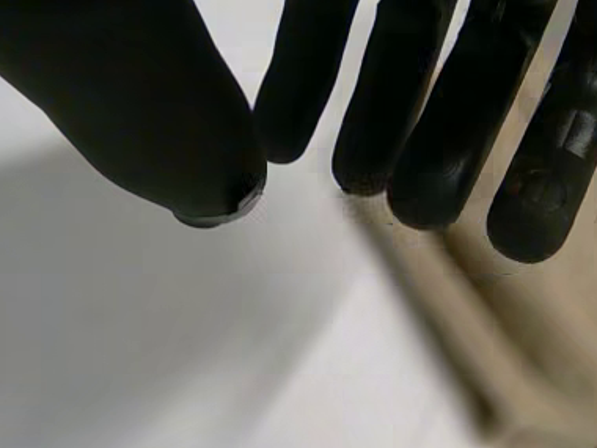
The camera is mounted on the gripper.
the spot at pixel (293, 434) depth from viewpoint (inches) ... 8.4
estimated depth of the spot at pixel (150, 308) (inches) ... 7.7
depth reading for the spot at pixel (3, 293) (inches) ... 6.7
distance camera to the spot at pixel (264, 387) (inches) ... 8.4
depth at the spot at pixel (404, 242) (inches) ... 11.0
